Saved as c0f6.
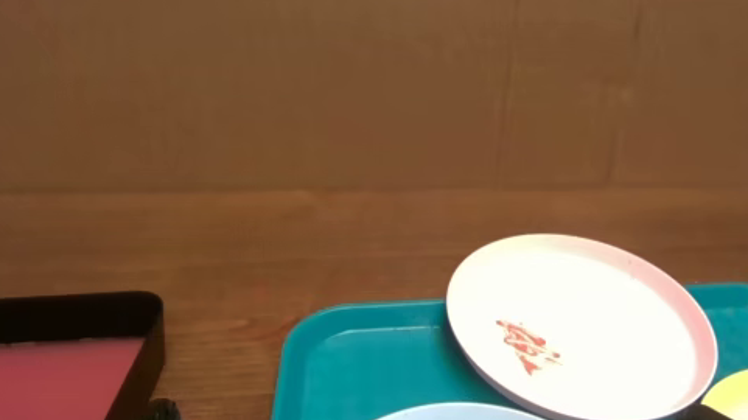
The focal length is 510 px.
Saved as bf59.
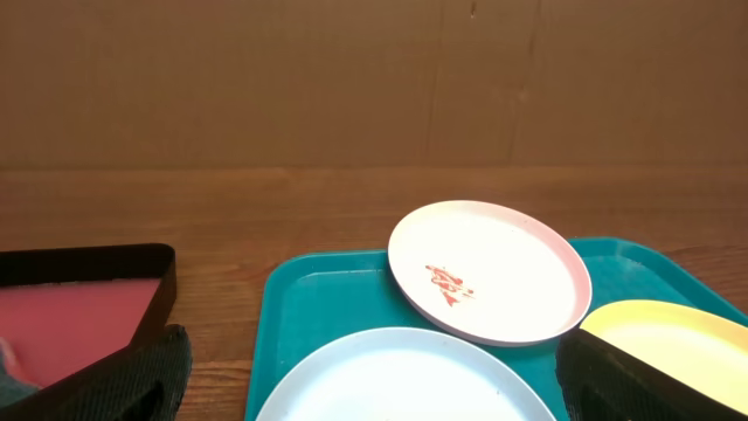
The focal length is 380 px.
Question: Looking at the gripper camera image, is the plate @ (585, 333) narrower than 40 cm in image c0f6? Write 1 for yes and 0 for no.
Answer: 1

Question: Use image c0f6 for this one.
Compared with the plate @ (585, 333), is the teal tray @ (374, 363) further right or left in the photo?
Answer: left

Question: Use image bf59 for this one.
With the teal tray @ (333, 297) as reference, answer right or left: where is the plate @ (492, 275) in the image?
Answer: right

